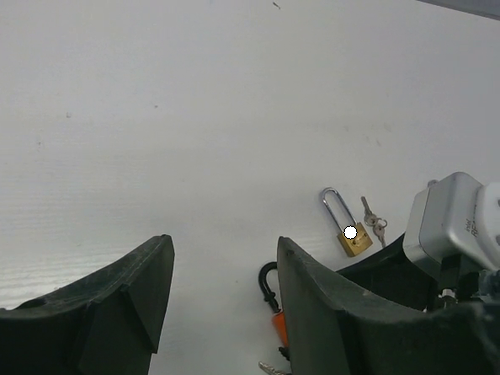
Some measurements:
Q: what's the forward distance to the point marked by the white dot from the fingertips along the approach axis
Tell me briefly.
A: Approx. 10.7cm.
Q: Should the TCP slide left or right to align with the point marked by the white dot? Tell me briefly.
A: right
